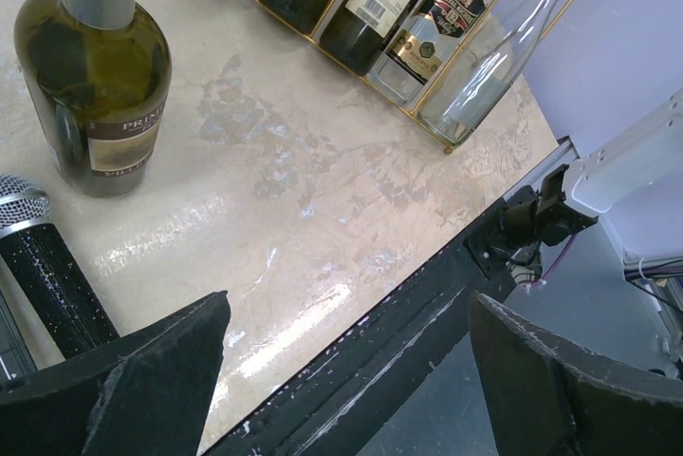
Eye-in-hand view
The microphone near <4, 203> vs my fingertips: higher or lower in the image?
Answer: The microphone near <4, 203> is higher in the image.
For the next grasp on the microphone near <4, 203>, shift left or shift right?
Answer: Hmm, left.
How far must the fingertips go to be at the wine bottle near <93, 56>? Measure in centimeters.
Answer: Something like 17.9 centimeters.
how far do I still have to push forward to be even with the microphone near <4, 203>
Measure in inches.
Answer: Around 5.2 inches forward.
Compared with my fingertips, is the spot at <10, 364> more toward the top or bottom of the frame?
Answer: The spot at <10, 364> is closer to the bottom edge than the fingertips.
